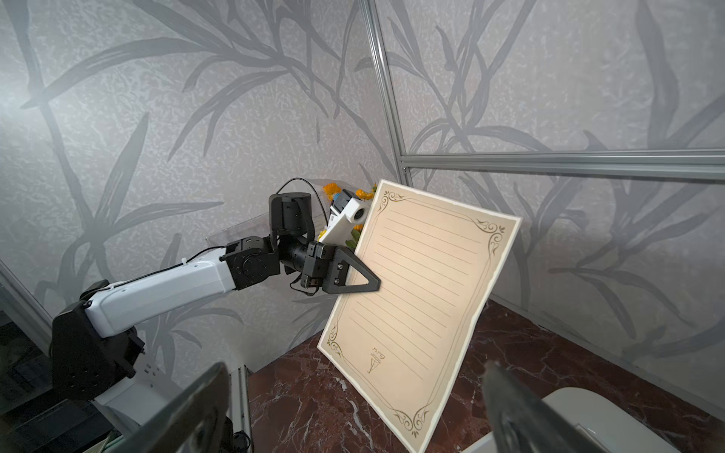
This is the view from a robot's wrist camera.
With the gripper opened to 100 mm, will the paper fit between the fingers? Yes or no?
no
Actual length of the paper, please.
251 mm
